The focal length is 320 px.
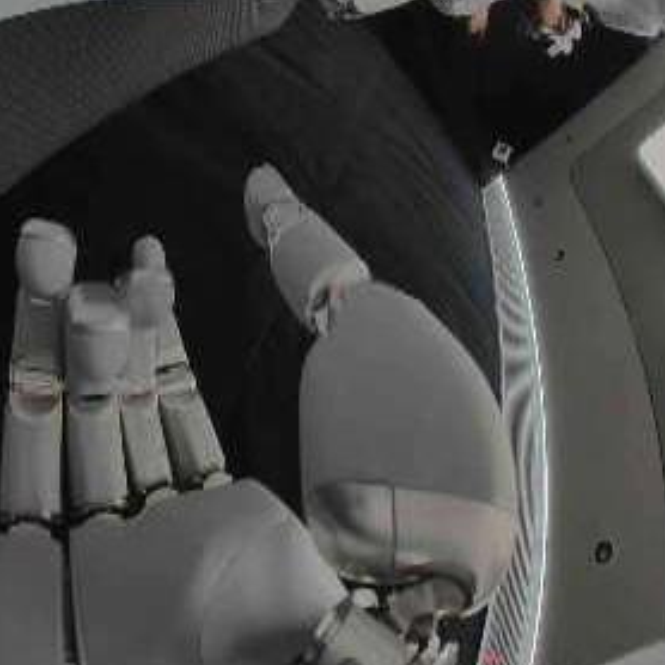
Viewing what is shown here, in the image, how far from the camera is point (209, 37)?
36.8 cm

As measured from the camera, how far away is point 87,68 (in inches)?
7.17

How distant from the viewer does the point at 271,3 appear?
49.0 centimetres

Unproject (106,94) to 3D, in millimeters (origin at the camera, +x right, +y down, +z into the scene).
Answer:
(-224, -203, 236)

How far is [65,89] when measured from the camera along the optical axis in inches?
6.82

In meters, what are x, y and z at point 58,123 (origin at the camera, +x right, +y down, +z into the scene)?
(-0.241, -0.156, 0.190)

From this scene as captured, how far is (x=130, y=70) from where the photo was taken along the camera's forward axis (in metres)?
0.247

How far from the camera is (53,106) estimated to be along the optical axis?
170mm

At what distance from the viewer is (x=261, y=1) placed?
0.440m

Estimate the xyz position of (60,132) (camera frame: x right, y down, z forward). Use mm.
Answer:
(-250, -155, 203)

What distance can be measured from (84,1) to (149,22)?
4.35 inches

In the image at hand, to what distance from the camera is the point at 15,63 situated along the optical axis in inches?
4.18

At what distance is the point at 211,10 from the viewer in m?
0.317
